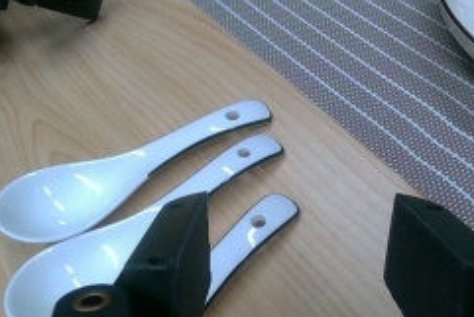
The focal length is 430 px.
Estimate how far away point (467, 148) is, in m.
0.197
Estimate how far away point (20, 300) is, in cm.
16.7
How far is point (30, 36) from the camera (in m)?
0.284
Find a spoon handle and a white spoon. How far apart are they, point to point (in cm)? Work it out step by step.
Spoon handle: at (244, 115), depth ≈ 21.4 cm
White spoon: at (81, 262), depth ≈ 18.1 cm
Gap in the image plane ≈ 9.8 cm
Depth gap = 21.4 - 18.1 = 3.3 cm
Distance = √(gap in the image plane² + depth gap²) = √(9.8² + 3.3²) = 10.3 cm
